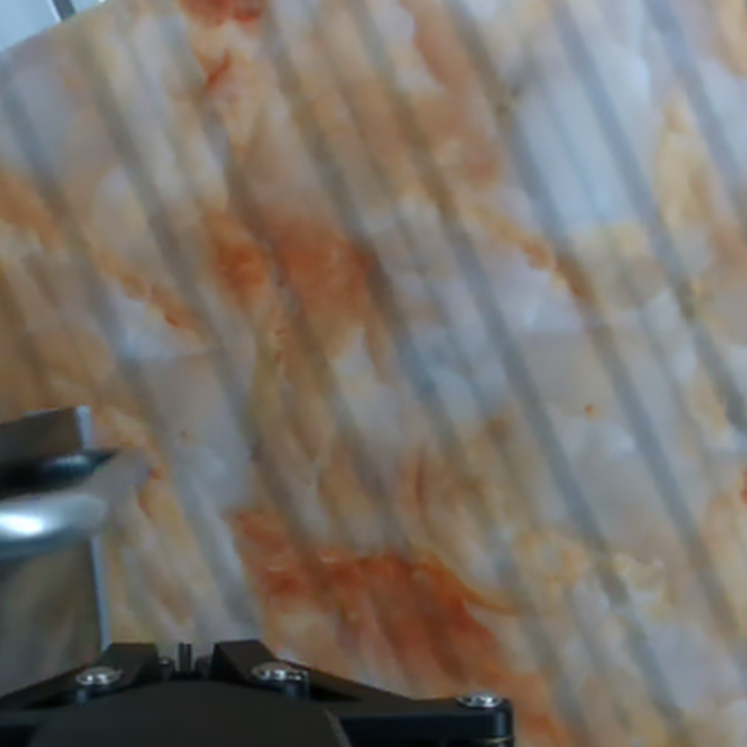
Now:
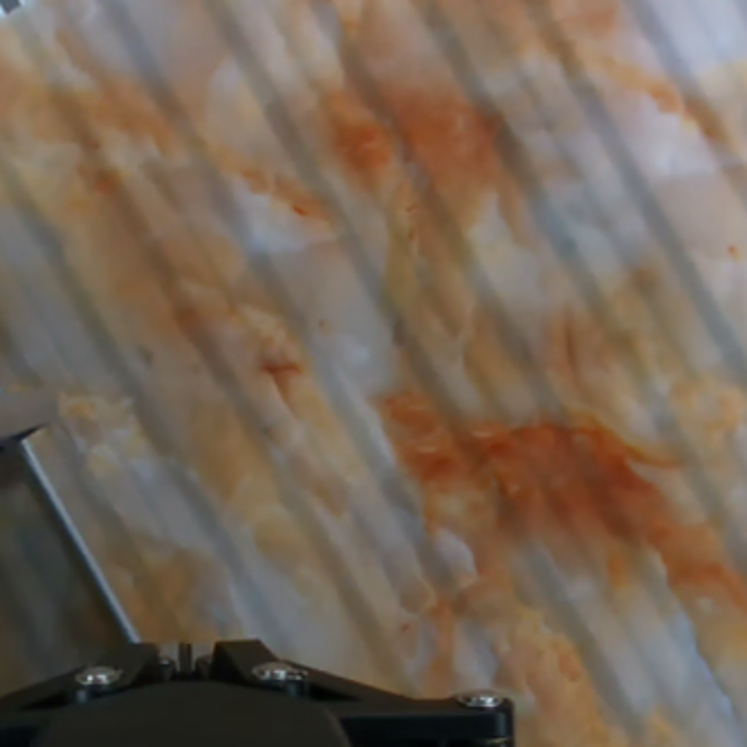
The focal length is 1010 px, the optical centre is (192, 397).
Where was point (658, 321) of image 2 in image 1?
[508, 470]
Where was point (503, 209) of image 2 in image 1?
[369, 344]
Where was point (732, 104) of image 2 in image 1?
[604, 266]
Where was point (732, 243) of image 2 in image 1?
[589, 402]
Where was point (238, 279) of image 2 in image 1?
[107, 380]
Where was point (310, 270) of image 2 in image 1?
[177, 380]
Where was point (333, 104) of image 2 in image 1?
[215, 222]
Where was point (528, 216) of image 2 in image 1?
[393, 353]
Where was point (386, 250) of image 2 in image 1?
[253, 369]
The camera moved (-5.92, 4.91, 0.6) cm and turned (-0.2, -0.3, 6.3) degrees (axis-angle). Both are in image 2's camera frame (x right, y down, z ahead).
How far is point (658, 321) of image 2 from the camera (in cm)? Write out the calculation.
Same point in image 1: (508, 470)
Lens distortion: small
With the camera's turn undone = (508, 470) rotated by (0.2, 0.3, -6.3) degrees = (520, 431)
Shift in x = 520 − 658 = -138 px
Pixels from centre = 520 − 192 = 328 px
Depth = (focal length × move right − pixels from centre × move ahead) / shift = (1010 × (-5.92) − 328 × 0.6) / (-138) = (-5979.2 − 196.8) / (-138) = -6176 / (-138) = 44.8 cm
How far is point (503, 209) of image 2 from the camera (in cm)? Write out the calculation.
Same point in image 1: (369, 344)
Lens distortion: small
With the camera's turn undone = (369, 344) rotated by (0.2, 0.3, -6.3) degrees = (367, 321)
Shift in x = 367 − 503 = -136 px
Pixels from centre = 367 − 192 = 175 px
Depth = (focal length × move right − pixels from centre × move ahead) / shift = (1010 × (-5.92) − 175 × 0.6) / (-136) = (-5979.2 − 105) / (-136) = -6084.2 / (-136) = 44.7 cm
